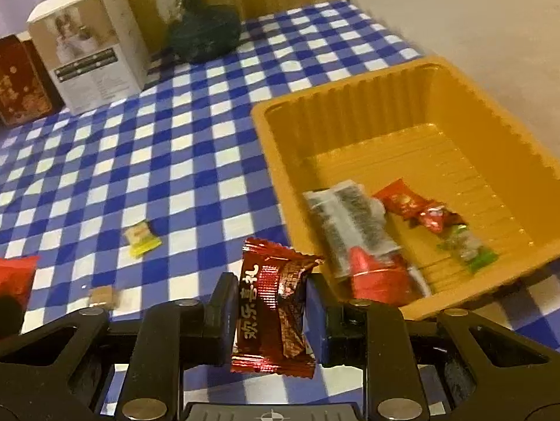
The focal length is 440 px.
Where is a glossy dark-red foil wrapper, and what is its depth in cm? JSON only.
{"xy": [276, 312], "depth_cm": 13.8}
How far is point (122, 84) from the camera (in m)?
0.650
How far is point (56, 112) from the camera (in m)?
0.694
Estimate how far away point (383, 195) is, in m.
0.368
